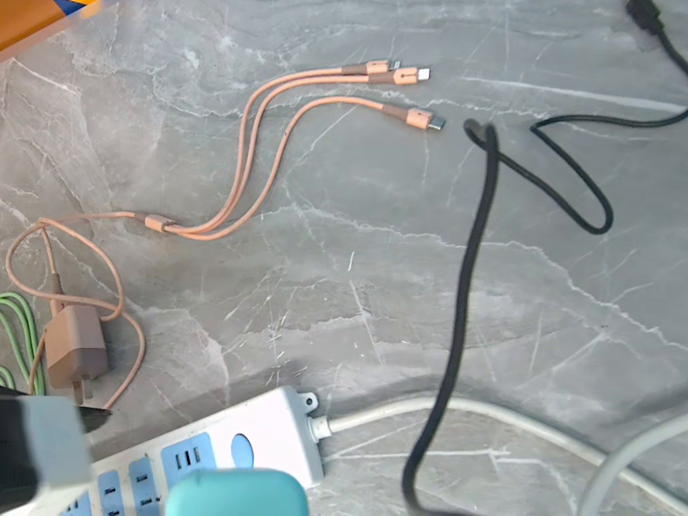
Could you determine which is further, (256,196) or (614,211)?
(256,196)

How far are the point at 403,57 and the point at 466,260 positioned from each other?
139 millimetres

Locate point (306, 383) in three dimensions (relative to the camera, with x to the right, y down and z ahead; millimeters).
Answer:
(-25, 72, 277)

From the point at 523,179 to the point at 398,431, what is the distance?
0.497ft

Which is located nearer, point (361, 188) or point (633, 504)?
point (633, 504)

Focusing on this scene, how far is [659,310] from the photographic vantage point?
261 mm

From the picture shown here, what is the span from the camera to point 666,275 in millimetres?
266

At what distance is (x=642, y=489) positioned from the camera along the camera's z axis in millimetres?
236

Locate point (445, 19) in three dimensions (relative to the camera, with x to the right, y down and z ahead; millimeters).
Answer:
(61, -144, 338)

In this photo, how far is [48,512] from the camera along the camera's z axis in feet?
0.397

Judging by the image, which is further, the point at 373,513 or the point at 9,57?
the point at 9,57

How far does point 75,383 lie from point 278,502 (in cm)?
28.1

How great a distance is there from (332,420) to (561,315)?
0.429 feet

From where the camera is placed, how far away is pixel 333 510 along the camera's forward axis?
25.2 cm

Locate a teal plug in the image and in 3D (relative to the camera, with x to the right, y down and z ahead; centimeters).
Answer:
(233,506), at (-1.9, 4.0, 7.3)

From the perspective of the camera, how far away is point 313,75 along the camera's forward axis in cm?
34.3

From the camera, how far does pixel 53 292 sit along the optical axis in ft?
1.027

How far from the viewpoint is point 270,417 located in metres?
0.245
